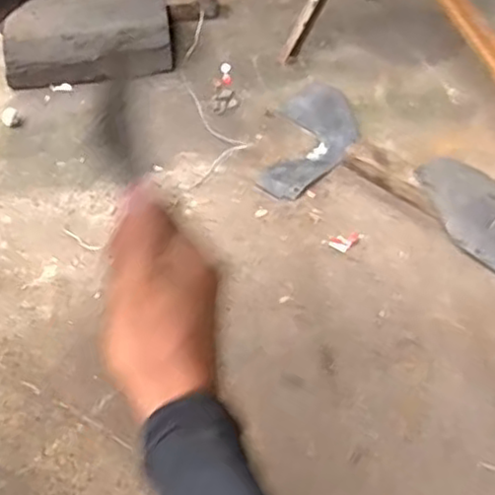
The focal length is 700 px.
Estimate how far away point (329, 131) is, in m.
1.301
